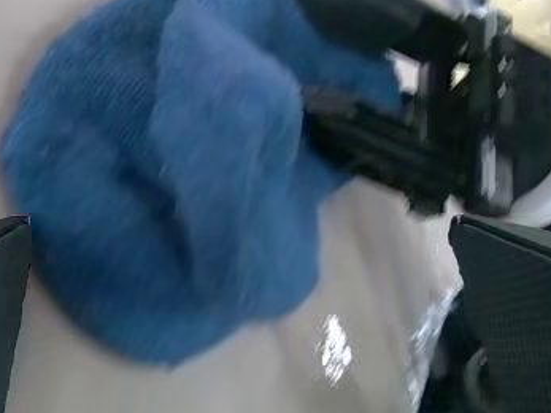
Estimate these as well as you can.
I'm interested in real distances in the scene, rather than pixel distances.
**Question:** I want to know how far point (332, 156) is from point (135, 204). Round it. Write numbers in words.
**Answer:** ten centimetres

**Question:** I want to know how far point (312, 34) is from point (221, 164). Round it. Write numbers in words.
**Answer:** eleven centimetres

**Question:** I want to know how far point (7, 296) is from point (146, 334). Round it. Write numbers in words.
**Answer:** four centimetres

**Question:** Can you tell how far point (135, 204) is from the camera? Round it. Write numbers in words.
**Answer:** eleven centimetres

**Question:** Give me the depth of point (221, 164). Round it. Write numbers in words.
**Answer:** eleven centimetres

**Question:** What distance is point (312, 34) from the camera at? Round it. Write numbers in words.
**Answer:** twenty-one centimetres

